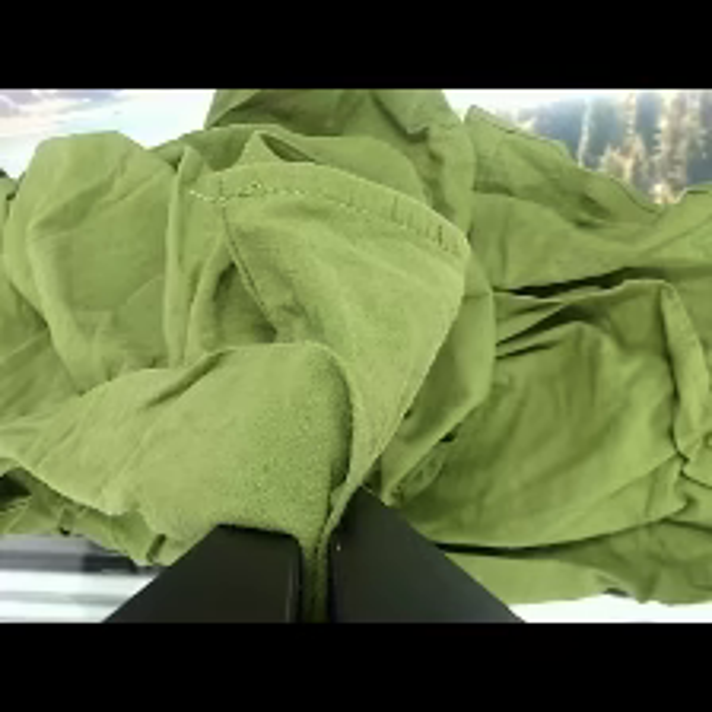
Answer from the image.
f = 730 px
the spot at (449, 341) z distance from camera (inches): 16
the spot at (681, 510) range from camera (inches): 16
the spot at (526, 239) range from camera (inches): 16
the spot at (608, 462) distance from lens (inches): 16
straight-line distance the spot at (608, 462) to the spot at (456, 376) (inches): 4
